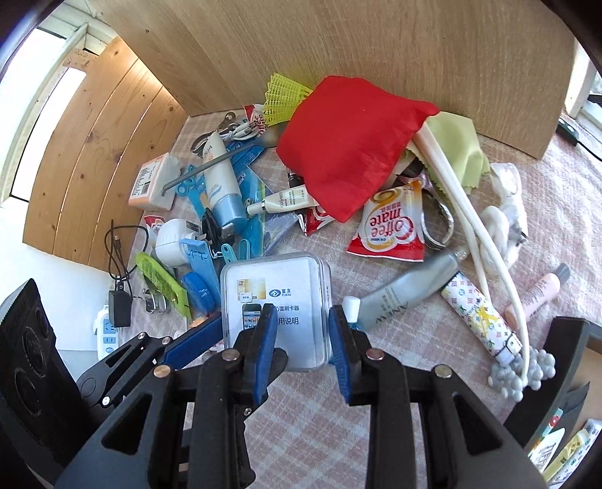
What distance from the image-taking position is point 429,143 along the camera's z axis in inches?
5.04

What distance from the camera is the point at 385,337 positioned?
0.504ft

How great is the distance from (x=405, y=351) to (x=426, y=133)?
155mm

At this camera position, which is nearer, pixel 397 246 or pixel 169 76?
pixel 397 246

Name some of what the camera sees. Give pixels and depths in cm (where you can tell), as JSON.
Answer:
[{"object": "red pouch", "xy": [350, 151], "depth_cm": 13.2}, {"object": "Coffee mate sachet", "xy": [391, 230], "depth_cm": 15.6}, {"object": "clear case", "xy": [278, 286]}, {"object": "dark-rimmed box", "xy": [568, 339]}, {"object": "grey tube", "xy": [403, 297], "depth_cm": 14.5}, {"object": "patterned tube", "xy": [478, 312], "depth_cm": 11.6}]

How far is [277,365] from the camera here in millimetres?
106

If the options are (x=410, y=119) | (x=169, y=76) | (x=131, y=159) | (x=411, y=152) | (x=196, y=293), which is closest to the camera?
(x=410, y=119)

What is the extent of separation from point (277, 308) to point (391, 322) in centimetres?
8.7

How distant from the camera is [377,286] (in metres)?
0.16

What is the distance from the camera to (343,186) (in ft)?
0.45

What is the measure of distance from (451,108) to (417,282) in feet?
0.48

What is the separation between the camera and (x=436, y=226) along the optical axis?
14.8cm

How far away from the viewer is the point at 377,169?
130 mm

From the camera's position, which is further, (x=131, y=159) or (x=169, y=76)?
(x=131, y=159)

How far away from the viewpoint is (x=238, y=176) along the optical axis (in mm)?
244

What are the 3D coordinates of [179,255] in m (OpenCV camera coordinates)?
(-0.123, 0.005, 0.211)

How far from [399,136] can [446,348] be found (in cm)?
14.5

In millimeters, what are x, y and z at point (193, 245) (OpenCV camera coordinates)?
(-103, -5, 204)
